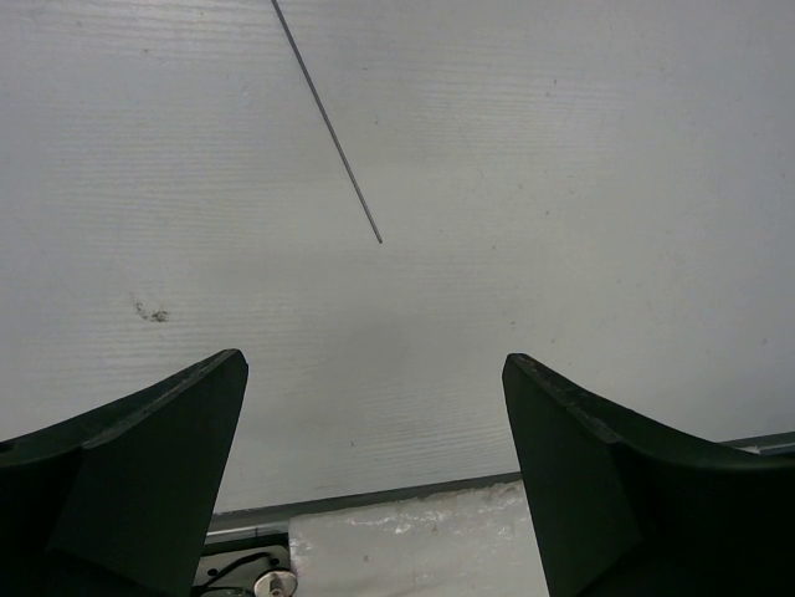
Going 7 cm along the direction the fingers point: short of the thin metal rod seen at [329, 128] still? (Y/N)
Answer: Y
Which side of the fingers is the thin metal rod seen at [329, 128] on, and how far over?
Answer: left 0.03 m
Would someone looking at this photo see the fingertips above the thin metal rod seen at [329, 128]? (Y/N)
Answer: N
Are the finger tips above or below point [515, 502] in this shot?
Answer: above
